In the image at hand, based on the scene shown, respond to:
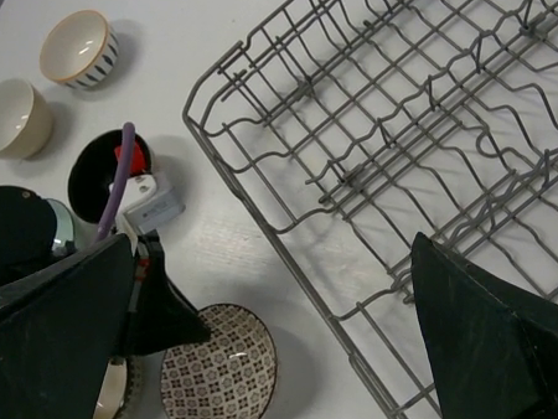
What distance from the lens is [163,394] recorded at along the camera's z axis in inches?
17.01

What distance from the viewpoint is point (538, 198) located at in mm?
423

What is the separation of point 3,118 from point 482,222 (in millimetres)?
640

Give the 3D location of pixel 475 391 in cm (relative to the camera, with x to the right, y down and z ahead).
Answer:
(4.0, 3.7, 10.0)

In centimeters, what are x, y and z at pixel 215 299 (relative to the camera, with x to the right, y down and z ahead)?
(-6.7, 9.4, 51.7)

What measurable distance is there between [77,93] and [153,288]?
41.9cm

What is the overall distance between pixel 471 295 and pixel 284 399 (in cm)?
39.4

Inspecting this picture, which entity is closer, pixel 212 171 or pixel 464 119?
pixel 464 119

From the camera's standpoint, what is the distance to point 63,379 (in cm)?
10.9

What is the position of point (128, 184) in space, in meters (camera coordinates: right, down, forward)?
(-0.114, -0.019, 0.369)

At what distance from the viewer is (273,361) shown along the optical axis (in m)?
0.43

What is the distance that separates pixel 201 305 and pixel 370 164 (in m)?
0.23

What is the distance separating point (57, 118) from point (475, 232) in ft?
1.89

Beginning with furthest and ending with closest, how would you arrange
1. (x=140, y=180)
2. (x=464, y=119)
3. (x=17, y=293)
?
1. (x=464, y=119)
2. (x=140, y=180)
3. (x=17, y=293)

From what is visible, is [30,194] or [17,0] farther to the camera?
[17,0]

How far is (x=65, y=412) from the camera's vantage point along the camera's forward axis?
11.0 cm

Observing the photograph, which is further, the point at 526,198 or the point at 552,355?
the point at 526,198

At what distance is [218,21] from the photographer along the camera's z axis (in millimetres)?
637

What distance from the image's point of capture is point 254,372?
1.450 feet

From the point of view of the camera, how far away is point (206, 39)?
0.64m

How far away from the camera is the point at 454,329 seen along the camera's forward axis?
0.364 ft

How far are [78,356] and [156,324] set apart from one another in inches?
12.48

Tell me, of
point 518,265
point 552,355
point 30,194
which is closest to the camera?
point 552,355
